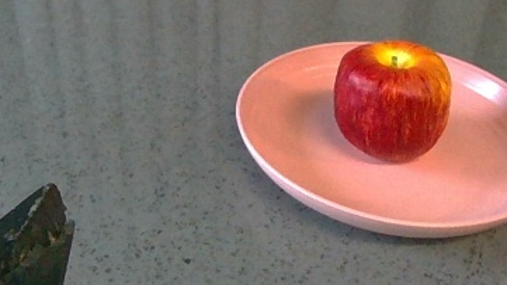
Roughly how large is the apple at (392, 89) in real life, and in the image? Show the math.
Physical span ≈ 7.2 cm
Edges: (392, 41), (392, 162)
Apparent span = 162 - 41 = 121 px
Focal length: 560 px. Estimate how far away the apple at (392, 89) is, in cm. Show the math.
Distance from the camera = focal length * physical span / apparent span = 560 * 7.2 / 121 = 33.3 cm
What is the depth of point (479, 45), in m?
0.511
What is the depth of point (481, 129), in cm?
37.2
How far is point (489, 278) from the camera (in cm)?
27.7
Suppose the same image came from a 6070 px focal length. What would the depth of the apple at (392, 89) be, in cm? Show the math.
Distance from the camera = focal length * physical span / apparent span = 6070 * 7.2 / 121 = 361.2 cm
